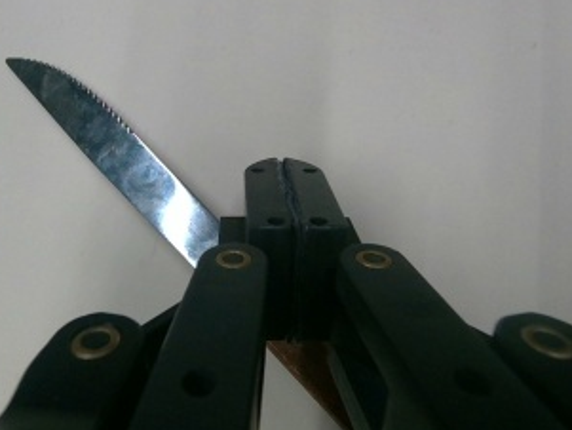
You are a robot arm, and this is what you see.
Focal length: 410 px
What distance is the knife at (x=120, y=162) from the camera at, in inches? ~4.7 in
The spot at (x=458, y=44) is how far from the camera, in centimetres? ~11.6 cm
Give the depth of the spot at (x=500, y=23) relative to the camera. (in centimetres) ~11.6 cm
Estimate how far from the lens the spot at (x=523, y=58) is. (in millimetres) ~114 mm
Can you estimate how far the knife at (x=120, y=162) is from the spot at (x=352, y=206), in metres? ~0.069 m
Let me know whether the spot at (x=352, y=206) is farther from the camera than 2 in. yes
